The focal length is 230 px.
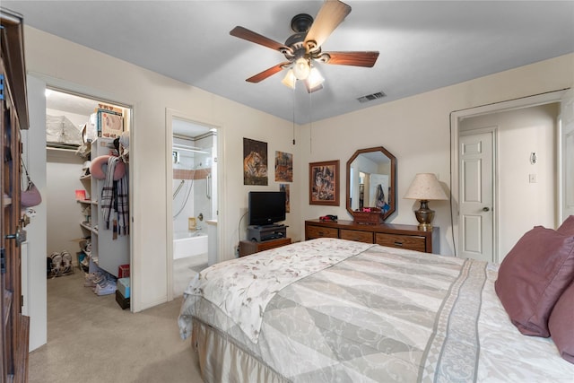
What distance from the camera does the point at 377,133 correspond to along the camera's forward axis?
3.44 metres

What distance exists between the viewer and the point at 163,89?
257 centimetres

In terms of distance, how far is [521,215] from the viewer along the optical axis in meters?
3.15

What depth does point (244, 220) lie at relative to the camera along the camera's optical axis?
351 cm

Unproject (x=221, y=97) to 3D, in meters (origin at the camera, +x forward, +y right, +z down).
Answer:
(3.12, -0.89, -1.27)

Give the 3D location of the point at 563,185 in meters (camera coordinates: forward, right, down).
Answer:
(2.16, 2.57, -0.06)

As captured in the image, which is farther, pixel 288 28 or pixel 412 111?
pixel 412 111

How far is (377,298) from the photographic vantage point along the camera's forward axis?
1058mm

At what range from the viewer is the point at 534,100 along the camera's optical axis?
7.70 feet

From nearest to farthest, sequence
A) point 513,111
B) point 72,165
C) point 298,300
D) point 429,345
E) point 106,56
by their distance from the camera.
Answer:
point 429,345, point 298,300, point 106,56, point 513,111, point 72,165

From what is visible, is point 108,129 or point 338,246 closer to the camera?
point 338,246

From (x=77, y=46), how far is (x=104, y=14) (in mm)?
575

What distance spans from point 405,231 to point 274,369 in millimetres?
2262

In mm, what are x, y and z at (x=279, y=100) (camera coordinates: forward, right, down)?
(3297, -108, -1285)

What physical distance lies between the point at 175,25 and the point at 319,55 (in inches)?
45.2

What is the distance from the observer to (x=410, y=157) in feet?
10.4

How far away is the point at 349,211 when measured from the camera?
3.68 metres

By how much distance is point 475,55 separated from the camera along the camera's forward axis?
221 centimetres

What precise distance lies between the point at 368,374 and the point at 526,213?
149 inches

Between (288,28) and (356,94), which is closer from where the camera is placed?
(288,28)

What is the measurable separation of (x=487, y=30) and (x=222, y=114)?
2.81 metres

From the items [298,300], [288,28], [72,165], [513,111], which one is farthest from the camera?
[72,165]

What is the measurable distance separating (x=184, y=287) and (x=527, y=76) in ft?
14.9
